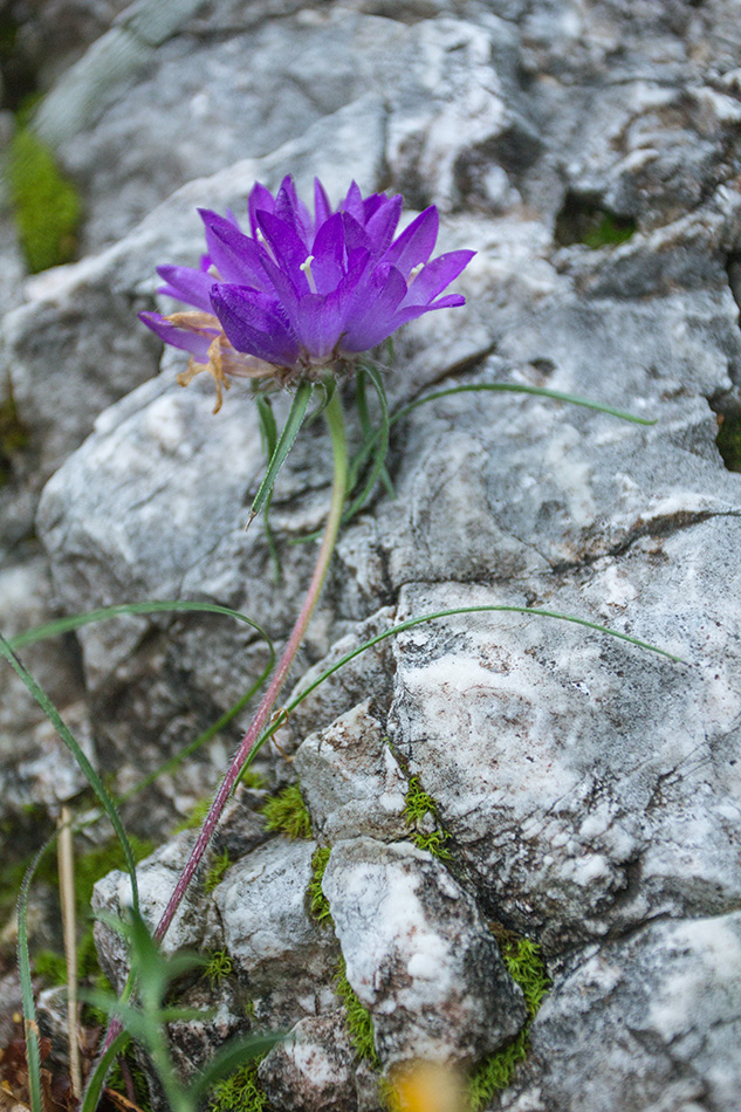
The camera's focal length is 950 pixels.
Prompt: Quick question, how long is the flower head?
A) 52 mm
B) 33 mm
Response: A

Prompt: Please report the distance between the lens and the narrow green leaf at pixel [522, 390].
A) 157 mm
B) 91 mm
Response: A

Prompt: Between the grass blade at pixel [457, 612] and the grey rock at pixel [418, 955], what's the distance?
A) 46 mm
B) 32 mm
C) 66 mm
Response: A

